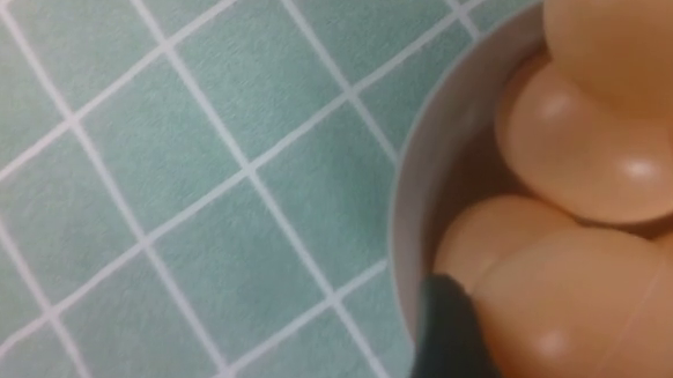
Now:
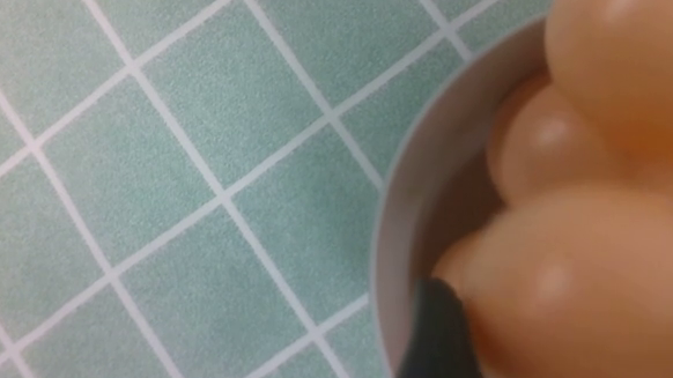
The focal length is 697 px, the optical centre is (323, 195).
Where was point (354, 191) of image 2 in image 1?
[371, 164]
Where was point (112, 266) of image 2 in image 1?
[145, 234]
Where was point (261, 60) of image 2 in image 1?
[285, 41]
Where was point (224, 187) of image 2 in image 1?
[249, 161]
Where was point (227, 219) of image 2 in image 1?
[251, 190]
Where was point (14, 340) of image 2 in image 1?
[52, 303]
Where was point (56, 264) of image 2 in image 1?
[92, 231]
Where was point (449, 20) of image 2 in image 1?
[461, 3]
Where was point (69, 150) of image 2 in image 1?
[105, 125]
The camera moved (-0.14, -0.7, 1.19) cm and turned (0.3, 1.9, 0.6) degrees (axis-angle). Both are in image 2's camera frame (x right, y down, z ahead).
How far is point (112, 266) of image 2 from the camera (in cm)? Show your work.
Same point in image 1: (145, 234)
Lens distortion: small
Corrected for the turn = (145, 234) rotated by (-0.3, -1.9, -0.6) degrees = (121, 240)
Parallax in y = 240 - 266 = -26 px
Pixels from centre = 240 - 195 = 45 px
Depth = (focal length × move down - pixels from centre × move ahead) / parallax = (697 × (-0.7) - 45 × 1.19) / (-26) = (-487.9 - 53.55) / (-26) = -541.45 / (-26) = 20.8 cm
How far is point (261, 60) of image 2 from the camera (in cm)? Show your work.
Same point in image 1: (285, 41)
Lens distortion: small
Corrected for the turn = (285, 41) rotated by (-0.3, -1.9, -0.6) degrees = (260, 45)
Parallax in y = 45 - 60 = -15 px
Pixels from centre = 45 - 195 = -150 px
Depth = (focal length × move down - pixels from centre × move ahead) / parallax = (697 × (-0.7) - (-150) × 1.19) / (-15) = (-487.9 - (-178.5)) / (-15) = -309.4 / (-15) = 20.6 cm
